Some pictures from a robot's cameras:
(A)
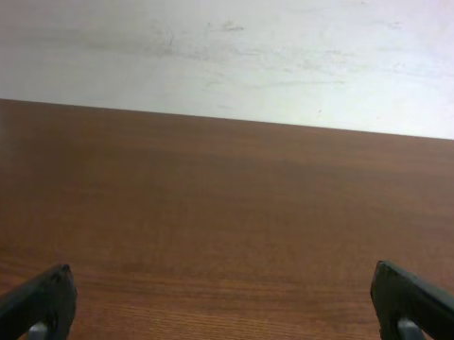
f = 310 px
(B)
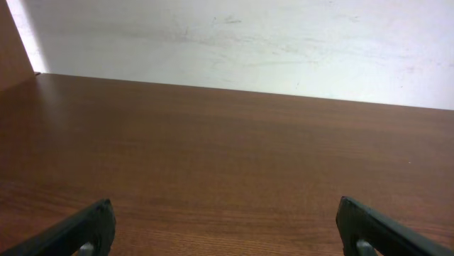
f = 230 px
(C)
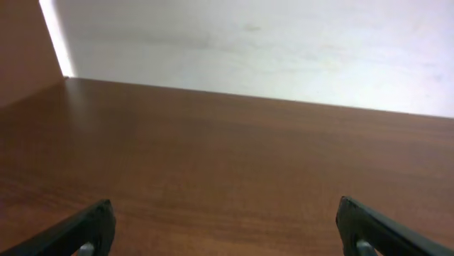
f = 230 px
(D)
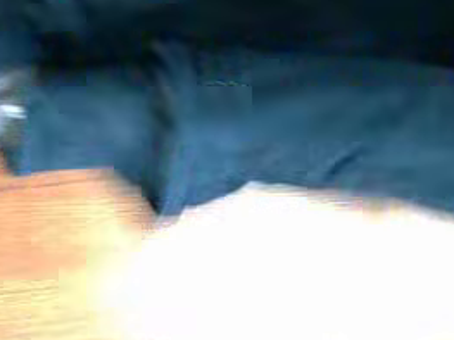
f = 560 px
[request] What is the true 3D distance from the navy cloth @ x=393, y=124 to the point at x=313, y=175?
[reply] Approximately 0.048 meters
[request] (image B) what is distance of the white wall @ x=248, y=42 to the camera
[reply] Approximately 0.563 meters
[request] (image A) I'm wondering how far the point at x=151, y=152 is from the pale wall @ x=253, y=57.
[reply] Approximately 0.256 meters
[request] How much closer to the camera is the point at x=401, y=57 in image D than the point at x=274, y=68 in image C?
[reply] 0.219 meters
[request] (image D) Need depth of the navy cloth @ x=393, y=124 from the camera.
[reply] Approximately 0.281 meters
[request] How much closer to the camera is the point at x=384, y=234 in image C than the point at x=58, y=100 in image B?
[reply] 0.448 meters
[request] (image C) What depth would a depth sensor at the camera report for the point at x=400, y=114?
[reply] Approximately 0.583 meters
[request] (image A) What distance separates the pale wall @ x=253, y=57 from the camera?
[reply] Approximately 0.564 meters
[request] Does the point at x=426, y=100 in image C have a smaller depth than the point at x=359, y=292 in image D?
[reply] No
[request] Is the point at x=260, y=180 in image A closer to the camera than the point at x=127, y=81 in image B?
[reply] Yes
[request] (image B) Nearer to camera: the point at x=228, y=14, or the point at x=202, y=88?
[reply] The point at x=228, y=14
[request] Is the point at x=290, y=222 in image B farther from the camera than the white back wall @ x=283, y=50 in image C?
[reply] No
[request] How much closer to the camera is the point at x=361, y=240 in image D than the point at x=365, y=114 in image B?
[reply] 0.148 meters
